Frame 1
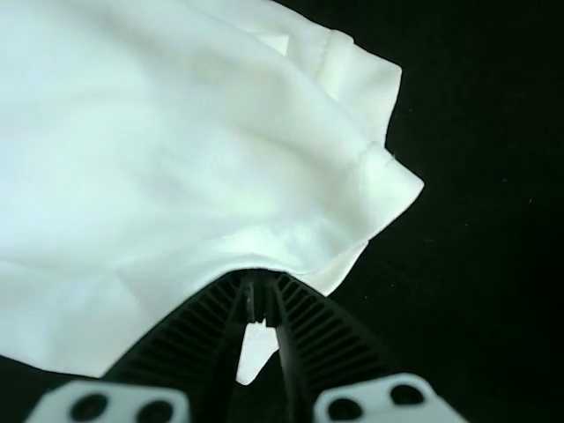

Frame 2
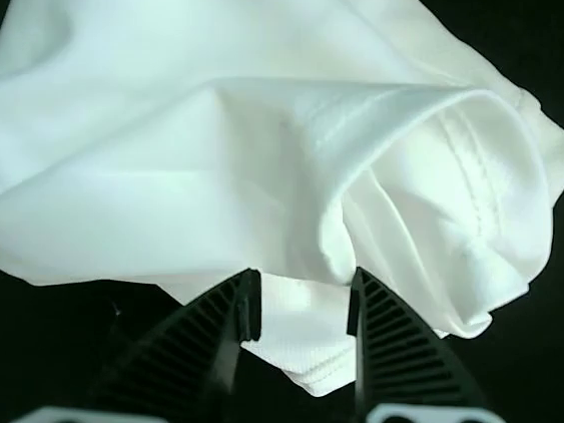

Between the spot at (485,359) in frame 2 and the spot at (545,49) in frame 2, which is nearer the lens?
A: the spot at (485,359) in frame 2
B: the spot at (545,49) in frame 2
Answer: B
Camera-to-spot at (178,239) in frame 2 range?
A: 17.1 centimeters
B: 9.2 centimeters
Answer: A
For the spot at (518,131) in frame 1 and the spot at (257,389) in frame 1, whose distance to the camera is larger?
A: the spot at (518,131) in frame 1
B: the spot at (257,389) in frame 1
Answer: B
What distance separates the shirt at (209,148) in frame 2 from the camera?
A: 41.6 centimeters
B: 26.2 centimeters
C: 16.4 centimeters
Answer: C
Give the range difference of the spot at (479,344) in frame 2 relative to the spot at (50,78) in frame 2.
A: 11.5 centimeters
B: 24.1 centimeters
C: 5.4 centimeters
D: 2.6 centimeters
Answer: C
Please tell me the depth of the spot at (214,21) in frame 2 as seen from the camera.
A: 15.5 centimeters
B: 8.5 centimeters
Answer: A
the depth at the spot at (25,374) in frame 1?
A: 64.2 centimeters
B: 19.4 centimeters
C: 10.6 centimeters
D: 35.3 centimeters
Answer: B
